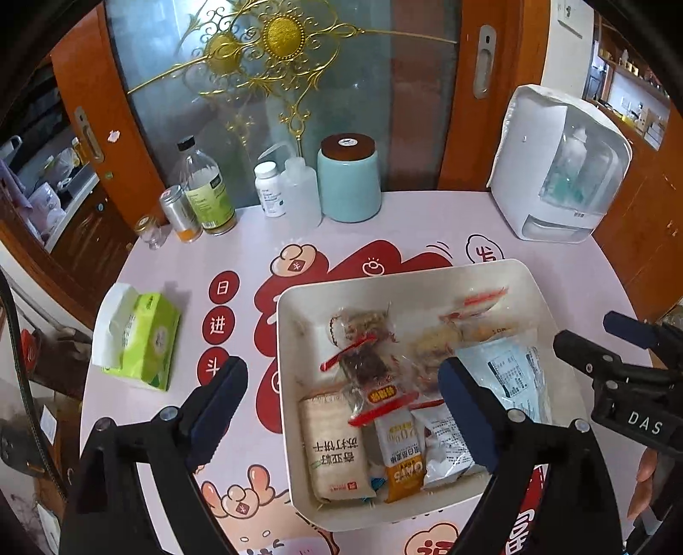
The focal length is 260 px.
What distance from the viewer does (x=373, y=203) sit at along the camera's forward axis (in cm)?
44.2

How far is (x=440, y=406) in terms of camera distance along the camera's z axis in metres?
0.246

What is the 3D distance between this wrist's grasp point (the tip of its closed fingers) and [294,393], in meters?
0.146

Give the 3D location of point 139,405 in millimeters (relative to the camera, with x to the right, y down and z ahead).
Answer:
(-303, 176, 281)

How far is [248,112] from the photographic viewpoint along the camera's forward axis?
381mm

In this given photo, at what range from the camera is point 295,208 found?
420 mm

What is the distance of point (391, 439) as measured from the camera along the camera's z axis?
0.226 meters

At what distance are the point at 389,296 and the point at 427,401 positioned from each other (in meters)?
0.131

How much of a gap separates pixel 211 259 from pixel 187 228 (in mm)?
90

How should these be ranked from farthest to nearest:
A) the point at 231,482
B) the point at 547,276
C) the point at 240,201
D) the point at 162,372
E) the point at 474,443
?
the point at 240,201 → the point at 547,276 → the point at 162,372 → the point at 231,482 → the point at 474,443

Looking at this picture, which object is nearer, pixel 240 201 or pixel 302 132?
pixel 302 132

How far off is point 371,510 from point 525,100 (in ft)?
1.971

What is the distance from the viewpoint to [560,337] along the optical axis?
0.121 m

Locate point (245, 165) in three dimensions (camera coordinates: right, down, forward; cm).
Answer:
(-19.2, -25.3, 46.8)

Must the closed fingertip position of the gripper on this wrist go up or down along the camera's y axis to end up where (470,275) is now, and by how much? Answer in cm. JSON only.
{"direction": "up", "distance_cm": 5.2}

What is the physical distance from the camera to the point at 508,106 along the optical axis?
1.136 feet

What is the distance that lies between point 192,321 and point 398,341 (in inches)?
12.08

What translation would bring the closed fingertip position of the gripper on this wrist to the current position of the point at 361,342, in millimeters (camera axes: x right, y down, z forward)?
(24, 24, 156)

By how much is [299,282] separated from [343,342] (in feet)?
0.441

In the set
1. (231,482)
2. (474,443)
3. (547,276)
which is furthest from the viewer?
(547,276)

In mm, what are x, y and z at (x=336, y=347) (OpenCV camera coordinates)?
(-4, 74, 330)

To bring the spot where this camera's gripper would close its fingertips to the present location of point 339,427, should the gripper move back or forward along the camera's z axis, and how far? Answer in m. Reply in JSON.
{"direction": "forward", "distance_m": 0.107}

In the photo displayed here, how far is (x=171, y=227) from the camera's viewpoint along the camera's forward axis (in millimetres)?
498

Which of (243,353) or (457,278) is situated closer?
(457,278)

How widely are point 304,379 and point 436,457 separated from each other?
0.176 m

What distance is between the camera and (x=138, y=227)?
1.353 ft

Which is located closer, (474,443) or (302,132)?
(474,443)
